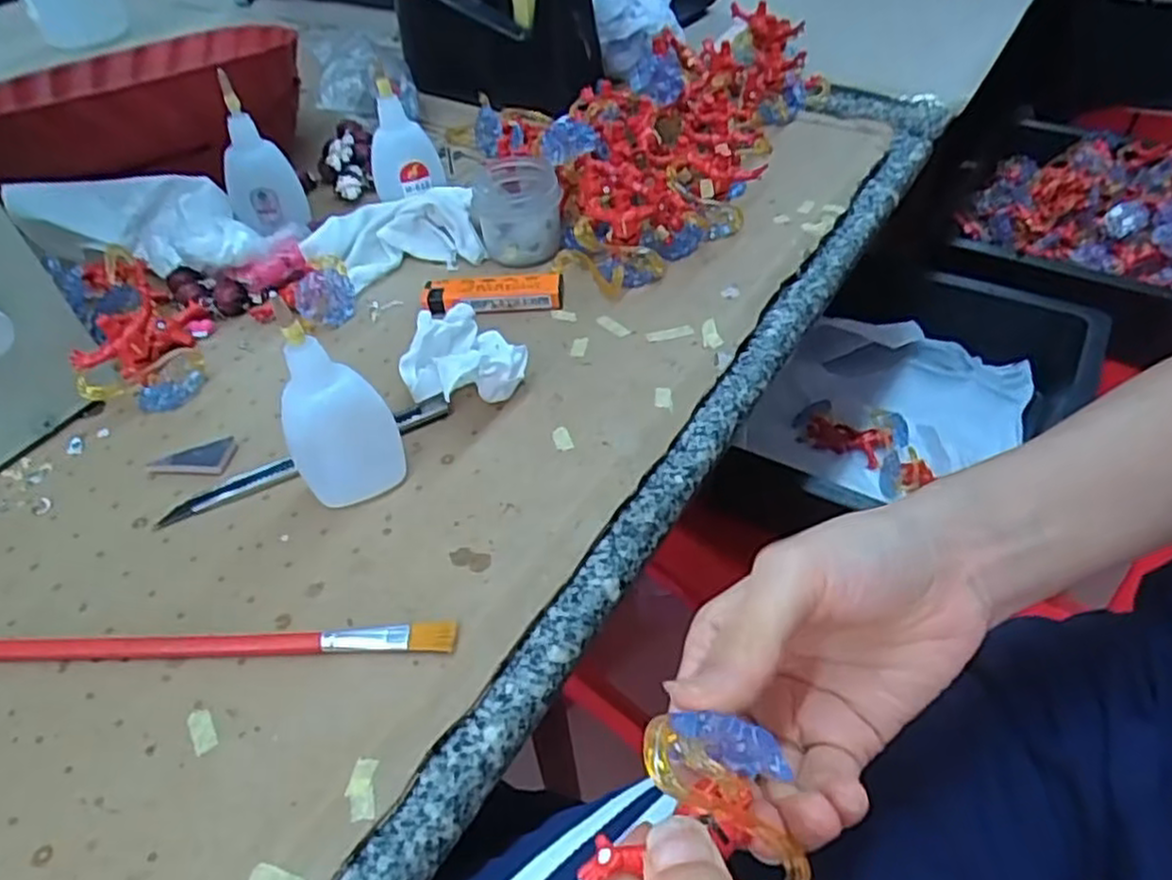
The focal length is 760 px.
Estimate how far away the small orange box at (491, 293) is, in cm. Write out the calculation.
Opposite edges: (421, 296), (562, 290)
Real size ≈ 8.0 cm
Size in the image = sqrt((562 - 421)^2 + (296 - 290)^2) = 141 px
Depth = focal length * real size / size in the image = 760 * 8.0 / 141 = 43.1 cm
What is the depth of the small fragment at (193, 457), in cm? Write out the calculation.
Opposite edges: (149, 471), (236, 445)
Real size ≈ 4.4 cm
Size in the image = sqrt((236 - 149)^2 + (471 - 445)^2) = 91 px
Depth = focal length * real size / size in the image = 760 * 4.4 / 91 = 36.7 cm
